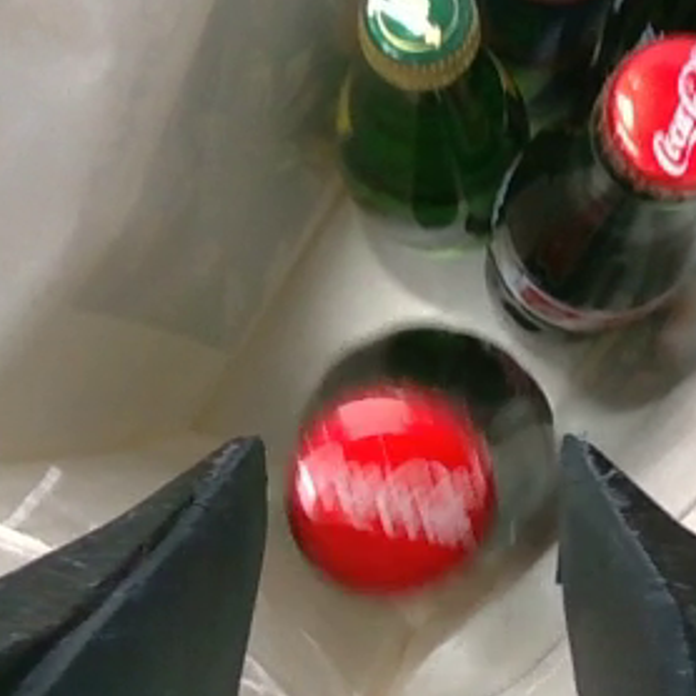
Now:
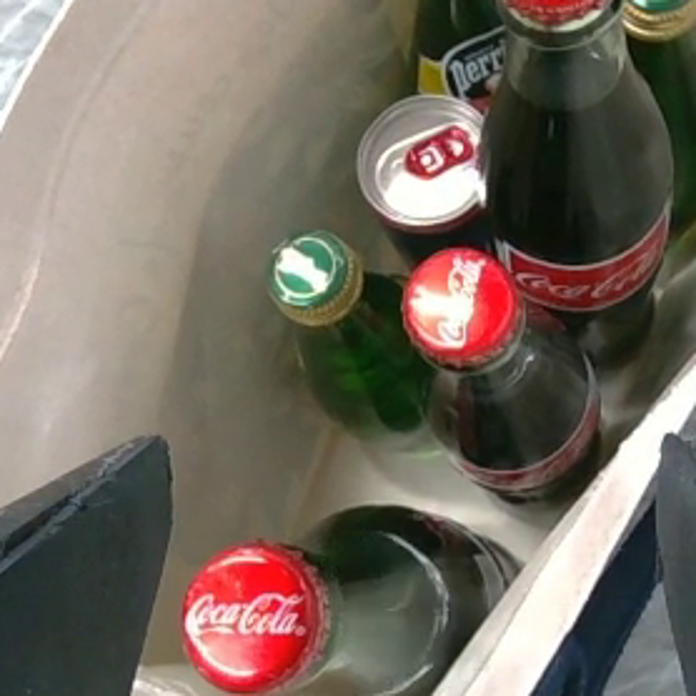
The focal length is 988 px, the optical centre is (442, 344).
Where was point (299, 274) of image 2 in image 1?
[405, 16]
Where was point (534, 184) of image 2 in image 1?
out of view
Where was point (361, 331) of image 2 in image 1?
[442, 103]
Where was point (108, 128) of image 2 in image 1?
out of view
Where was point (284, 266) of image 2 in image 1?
[388, 1]
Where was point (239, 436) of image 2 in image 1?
[240, 193]
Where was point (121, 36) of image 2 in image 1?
out of view
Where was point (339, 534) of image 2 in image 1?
[411, 361]
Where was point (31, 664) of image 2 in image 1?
on the gripper
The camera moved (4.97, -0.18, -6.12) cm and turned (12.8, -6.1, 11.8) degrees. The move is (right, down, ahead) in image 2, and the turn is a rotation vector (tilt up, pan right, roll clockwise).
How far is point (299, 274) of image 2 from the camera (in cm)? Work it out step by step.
Same point in image 1: (405, 16)
Lens distortion: small
Corrected for the turn = (405, 16) rotated by (-12.8, 6.1, -11.8) degrees = (468, 250)
Parallax in x = 468 − 299 = 169 px
Pixels from centre = 468 − 442 = 26 px
Depth = (focal length × move right − pixels from centre × move ahead) / parallax = (988 × 4.97 − 26 × (-6.12)) / 169 = (4910.36 − (-159.12)) / 169 = 5069.48 / 169 = 30.0 cm
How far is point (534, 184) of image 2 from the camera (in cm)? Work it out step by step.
Same point in image 1: out of view, so can't triangulate
Depth ≈ 27.4 cm
